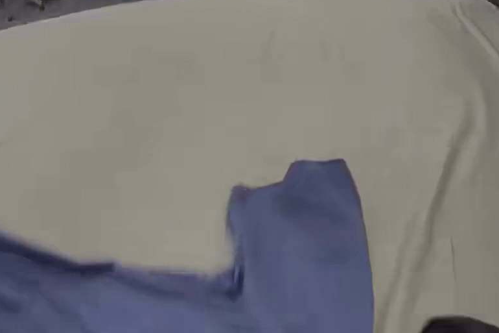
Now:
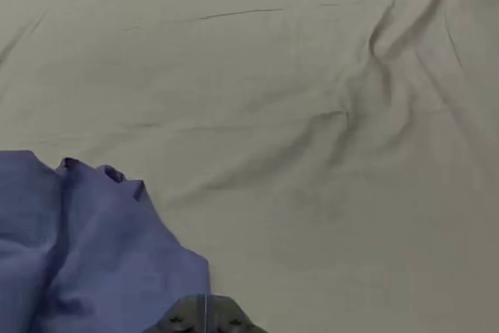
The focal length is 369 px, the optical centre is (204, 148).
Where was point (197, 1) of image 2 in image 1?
[162, 159]
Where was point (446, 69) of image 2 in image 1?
[439, 304]
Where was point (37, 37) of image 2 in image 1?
out of view
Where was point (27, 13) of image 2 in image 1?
out of view
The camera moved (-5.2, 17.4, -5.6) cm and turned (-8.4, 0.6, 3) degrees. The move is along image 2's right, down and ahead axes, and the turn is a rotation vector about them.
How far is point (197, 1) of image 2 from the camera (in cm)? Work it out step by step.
Same point in image 1: (162, 159)
Lens distortion: too large to triangulate
Depth ≈ 54.8 cm
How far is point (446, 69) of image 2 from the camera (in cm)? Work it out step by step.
Same point in image 1: (439, 304)
Lens distortion: too large to triangulate
Depth ≈ 34.4 cm
